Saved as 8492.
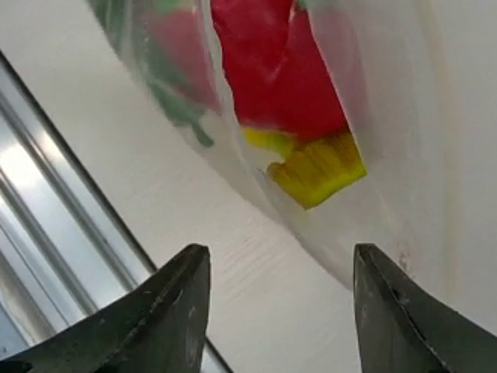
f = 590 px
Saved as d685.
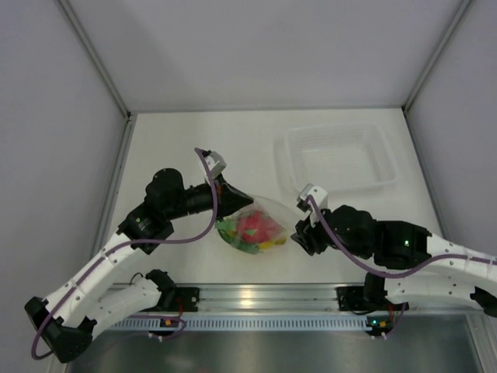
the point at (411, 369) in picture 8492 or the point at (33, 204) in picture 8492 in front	The point at (411, 369) in picture 8492.
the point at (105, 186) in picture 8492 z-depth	0.398 meters.
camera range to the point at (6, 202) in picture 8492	0.404 meters.
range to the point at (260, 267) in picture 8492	0.378 meters.
